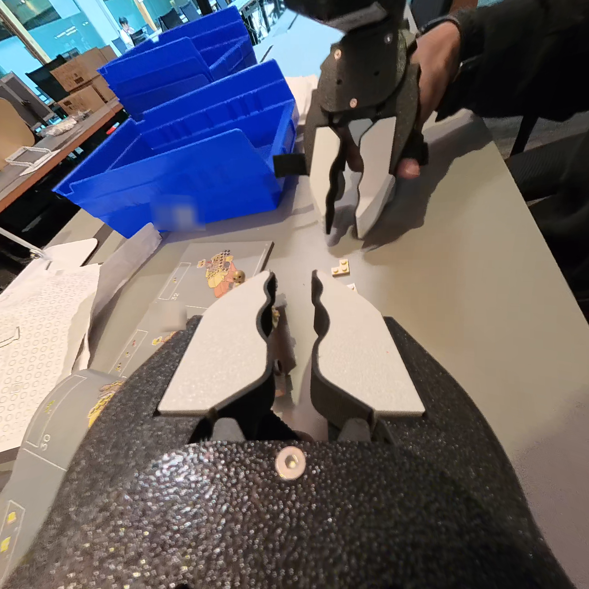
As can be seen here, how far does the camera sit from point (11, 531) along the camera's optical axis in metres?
0.18

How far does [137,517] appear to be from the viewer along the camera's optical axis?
0.04 meters

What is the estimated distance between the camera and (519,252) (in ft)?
0.62

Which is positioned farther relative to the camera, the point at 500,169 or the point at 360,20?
the point at 500,169

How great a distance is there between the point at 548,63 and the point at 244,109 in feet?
1.20

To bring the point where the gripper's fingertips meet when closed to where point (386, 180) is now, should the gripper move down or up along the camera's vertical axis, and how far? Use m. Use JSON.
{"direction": "up", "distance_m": 0.081}

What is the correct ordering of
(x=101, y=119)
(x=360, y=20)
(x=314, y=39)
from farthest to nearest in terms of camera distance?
1. (x=101, y=119)
2. (x=314, y=39)
3. (x=360, y=20)

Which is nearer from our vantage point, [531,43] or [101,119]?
[531,43]

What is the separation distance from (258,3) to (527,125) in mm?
5759

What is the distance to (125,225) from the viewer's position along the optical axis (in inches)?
14.66

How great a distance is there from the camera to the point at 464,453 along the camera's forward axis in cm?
5.4

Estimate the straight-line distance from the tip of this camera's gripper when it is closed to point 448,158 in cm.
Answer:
25.8

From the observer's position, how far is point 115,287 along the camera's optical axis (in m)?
0.33

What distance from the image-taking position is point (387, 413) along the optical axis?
6.2 cm

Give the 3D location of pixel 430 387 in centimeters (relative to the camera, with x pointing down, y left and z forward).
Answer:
(2.6, -3.7, 6.8)

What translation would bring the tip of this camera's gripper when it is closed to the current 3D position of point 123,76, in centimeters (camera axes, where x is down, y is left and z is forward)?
(-47.4, 37.9, 40.6)

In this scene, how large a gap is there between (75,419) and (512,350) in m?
0.30

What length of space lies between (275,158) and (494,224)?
0.21 metres

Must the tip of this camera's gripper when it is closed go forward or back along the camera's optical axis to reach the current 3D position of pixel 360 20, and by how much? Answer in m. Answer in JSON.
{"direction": "forward", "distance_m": 0.029}

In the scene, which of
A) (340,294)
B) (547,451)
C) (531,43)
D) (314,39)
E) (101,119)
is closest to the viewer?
(340,294)

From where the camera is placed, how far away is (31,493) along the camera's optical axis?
0.577 feet

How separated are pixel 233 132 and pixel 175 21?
5.39m

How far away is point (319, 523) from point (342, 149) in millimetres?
245

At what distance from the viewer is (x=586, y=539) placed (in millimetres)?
109

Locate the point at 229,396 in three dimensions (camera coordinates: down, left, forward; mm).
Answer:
(27, 17, 65)

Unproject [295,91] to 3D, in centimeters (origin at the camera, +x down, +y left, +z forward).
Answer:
(-34.3, -0.2, 41.9)

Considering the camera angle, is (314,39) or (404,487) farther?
(314,39)
